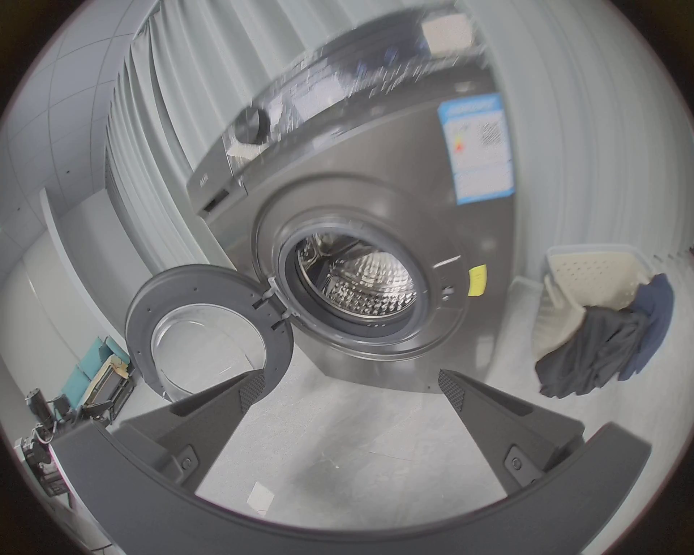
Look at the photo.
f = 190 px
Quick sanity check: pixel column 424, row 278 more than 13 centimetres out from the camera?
yes
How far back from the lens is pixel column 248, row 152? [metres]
0.241
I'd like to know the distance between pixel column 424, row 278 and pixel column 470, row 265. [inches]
2.9
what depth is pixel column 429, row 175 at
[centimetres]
19.2
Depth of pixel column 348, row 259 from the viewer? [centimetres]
70.8
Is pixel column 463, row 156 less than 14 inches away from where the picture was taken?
yes
